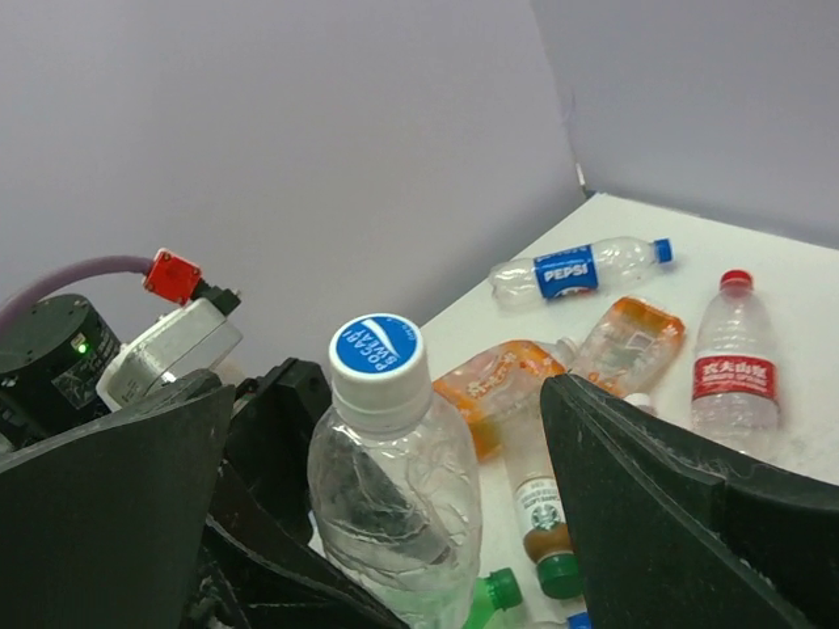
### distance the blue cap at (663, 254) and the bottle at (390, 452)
Around 0.640 m, point to point.

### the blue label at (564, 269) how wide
Something like 0.073 m.

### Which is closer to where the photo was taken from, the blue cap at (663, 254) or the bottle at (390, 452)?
The bottle is nearer.

